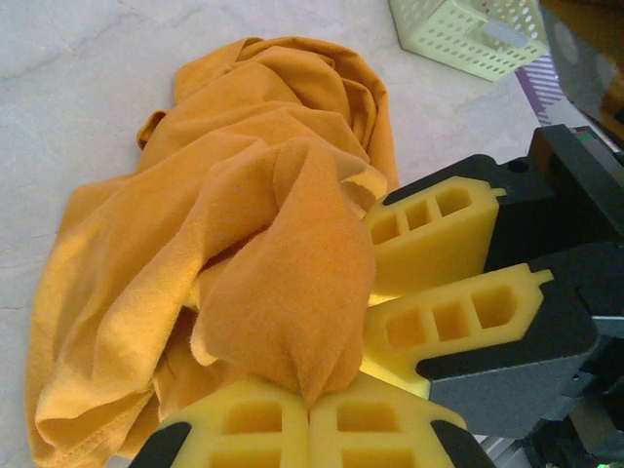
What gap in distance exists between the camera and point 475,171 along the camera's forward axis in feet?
0.42

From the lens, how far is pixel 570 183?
0.348ft

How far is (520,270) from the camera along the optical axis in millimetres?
92

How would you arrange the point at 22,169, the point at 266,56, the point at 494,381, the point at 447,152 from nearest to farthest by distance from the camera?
the point at 494,381
the point at 22,169
the point at 266,56
the point at 447,152

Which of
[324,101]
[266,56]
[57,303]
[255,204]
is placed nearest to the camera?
[255,204]

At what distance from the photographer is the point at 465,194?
0.399ft

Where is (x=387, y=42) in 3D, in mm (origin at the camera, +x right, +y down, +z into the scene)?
(100, -239, 471)

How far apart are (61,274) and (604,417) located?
0.706 ft

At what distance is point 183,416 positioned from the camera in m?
0.07

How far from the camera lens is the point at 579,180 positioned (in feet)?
0.34

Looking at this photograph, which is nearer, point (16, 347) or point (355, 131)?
point (16, 347)

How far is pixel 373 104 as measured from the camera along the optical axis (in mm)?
333

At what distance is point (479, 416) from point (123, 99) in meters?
0.29

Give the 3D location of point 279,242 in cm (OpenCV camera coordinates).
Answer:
(-0.6, 0.1, 8.1)

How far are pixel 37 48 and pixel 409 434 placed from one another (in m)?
0.33

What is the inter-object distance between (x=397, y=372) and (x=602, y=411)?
0.172 feet

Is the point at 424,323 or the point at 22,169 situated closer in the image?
the point at 424,323

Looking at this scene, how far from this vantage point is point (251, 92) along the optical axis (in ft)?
0.84

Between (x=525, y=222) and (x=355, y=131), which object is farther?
(x=355, y=131)

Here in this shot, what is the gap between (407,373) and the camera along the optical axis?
91 mm

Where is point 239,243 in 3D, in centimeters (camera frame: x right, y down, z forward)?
(-2.0, 0.2, 11.4)

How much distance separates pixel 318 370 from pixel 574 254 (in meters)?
0.07

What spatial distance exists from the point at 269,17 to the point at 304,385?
40.3 centimetres
